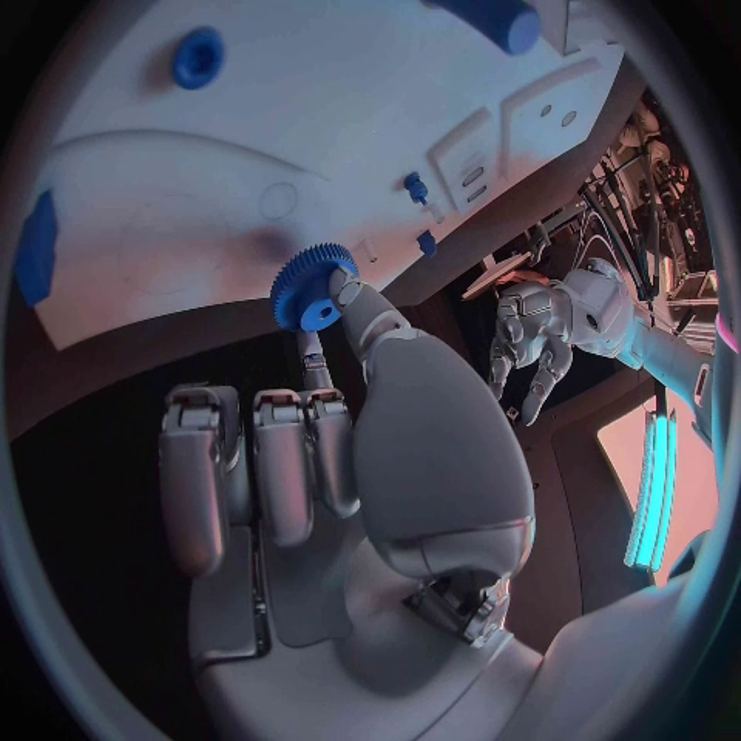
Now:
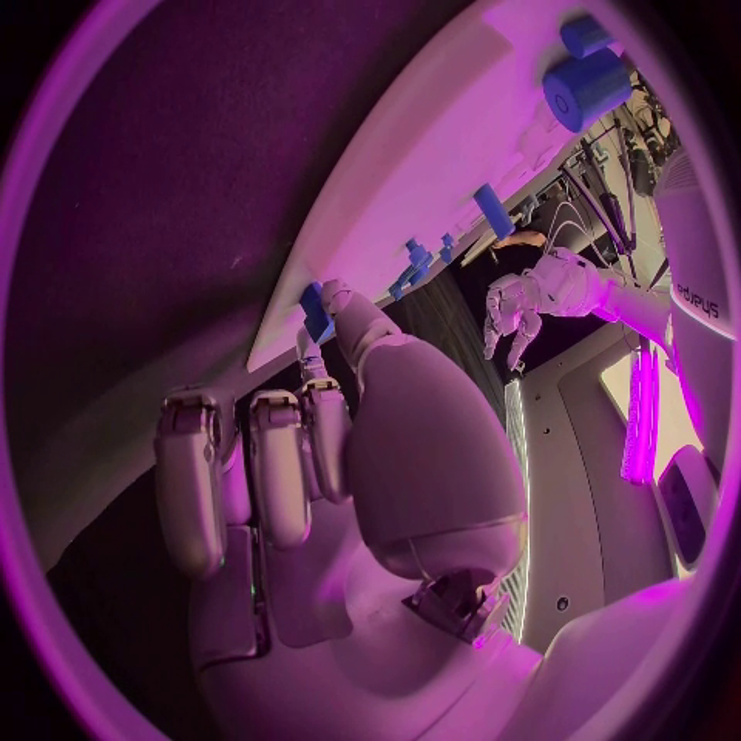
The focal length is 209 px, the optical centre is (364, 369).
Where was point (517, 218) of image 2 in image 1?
[525, 257]
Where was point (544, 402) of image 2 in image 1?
[534, 454]
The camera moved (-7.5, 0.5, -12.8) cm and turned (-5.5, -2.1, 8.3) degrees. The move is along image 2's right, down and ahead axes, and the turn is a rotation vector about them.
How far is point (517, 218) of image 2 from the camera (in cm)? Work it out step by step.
In image 1: (525, 257)
Lens distortion: too large to triangulate
Depth by eye ≈ 110.3 cm
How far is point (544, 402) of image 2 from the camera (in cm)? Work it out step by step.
In image 1: (534, 454)
Lens distortion: too large to triangulate
Depth by eye ≈ 191.5 cm
